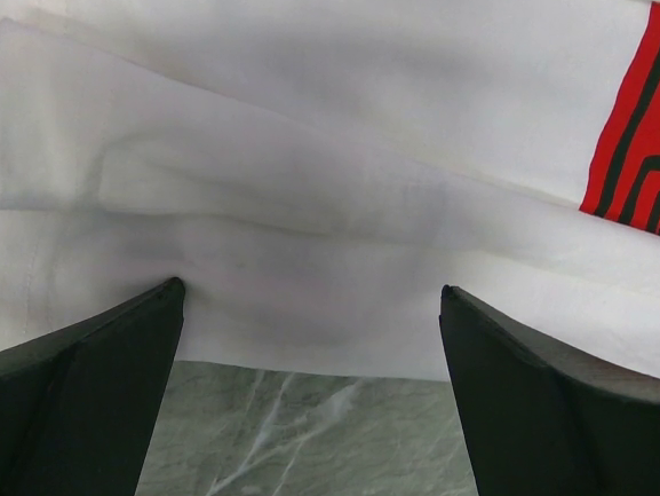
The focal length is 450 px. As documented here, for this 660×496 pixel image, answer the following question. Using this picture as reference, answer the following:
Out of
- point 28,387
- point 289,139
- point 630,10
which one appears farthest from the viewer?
point 630,10

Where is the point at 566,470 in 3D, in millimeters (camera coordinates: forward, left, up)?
(71, -37, -35)

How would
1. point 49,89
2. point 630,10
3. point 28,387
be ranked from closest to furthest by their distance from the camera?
point 28,387
point 49,89
point 630,10

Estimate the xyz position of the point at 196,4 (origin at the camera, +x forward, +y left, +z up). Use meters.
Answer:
(0.126, 0.038, 0.070)

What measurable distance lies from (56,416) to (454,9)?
0.160m

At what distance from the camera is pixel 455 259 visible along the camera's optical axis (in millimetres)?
184

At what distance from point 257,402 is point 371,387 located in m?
0.050

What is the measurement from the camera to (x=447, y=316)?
0.141m

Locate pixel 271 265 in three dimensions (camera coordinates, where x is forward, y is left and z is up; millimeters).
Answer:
(161, 21, -6)

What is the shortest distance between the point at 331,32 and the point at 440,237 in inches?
3.37

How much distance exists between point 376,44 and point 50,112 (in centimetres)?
10.0

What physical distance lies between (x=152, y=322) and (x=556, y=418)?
3.96 inches

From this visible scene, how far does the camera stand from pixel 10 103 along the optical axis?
0.118 meters

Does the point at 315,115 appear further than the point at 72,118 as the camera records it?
Yes

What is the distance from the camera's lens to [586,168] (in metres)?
0.186

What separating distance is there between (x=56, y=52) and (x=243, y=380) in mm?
126

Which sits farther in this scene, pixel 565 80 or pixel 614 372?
pixel 565 80

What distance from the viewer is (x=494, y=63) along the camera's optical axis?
160mm

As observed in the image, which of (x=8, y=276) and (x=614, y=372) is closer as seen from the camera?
(x=614, y=372)

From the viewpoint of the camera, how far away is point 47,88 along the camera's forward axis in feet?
0.394

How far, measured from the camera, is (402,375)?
19.9 centimetres

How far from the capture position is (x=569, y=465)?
70 millimetres

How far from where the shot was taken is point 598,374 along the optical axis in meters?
0.077
